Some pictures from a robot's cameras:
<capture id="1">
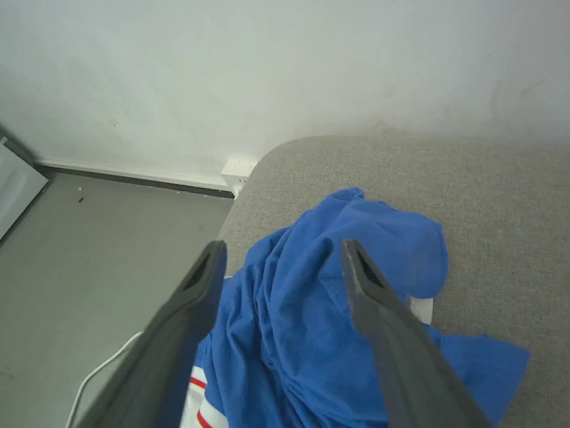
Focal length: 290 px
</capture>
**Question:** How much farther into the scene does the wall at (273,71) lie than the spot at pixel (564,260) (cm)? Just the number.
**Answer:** 24.4

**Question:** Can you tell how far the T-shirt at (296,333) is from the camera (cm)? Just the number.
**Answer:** 21.9

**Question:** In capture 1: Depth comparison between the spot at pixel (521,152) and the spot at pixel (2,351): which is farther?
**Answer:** spot at pixel (2,351)

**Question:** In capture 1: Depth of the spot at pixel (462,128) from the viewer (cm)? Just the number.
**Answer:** 42.6

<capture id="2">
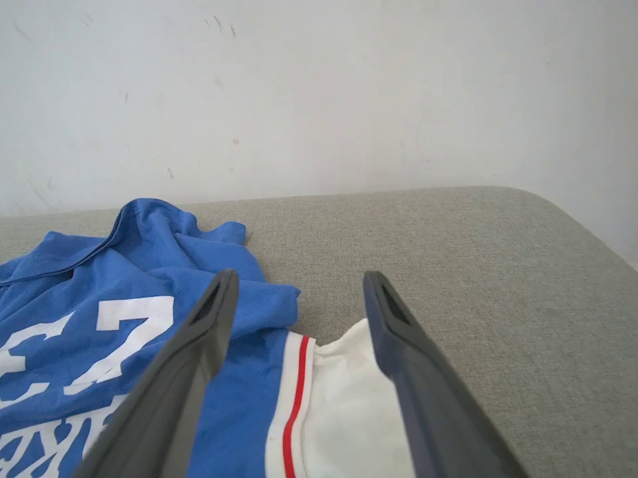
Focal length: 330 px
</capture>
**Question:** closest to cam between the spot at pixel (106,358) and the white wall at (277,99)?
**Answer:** spot at pixel (106,358)

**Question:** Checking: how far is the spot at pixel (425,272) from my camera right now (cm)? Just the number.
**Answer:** 30.8

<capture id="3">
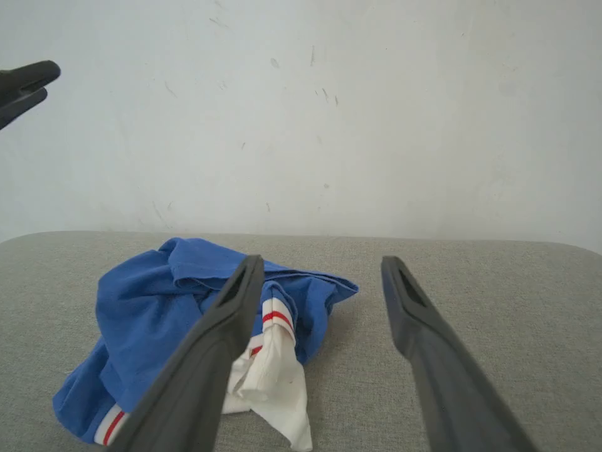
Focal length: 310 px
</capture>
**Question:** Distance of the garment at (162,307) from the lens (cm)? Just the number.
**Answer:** 26.3

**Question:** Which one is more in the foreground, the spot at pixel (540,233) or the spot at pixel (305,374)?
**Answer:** spot at pixel (305,374)

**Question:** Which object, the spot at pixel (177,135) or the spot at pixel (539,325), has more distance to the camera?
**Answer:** spot at pixel (177,135)

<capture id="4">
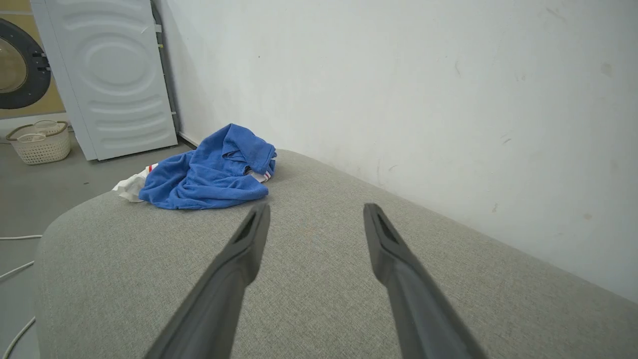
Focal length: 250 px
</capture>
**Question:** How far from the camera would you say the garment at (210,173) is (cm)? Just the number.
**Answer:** 41.6

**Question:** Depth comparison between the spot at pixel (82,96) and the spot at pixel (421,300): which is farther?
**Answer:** spot at pixel (82,96)

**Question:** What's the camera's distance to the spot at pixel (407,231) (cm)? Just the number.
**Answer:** 35.5

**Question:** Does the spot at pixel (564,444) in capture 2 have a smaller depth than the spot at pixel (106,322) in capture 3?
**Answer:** yes

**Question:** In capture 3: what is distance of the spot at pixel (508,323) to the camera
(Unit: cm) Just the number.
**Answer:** 30.3

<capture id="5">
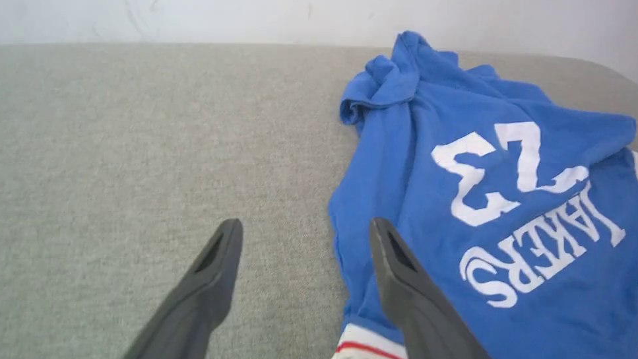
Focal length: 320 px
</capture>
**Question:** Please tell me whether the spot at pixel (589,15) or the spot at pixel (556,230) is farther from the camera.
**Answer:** spot at pixel (589,15)

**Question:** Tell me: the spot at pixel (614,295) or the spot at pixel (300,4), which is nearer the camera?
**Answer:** spot at pixel (614,295)

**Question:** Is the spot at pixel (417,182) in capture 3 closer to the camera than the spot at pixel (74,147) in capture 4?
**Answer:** yes

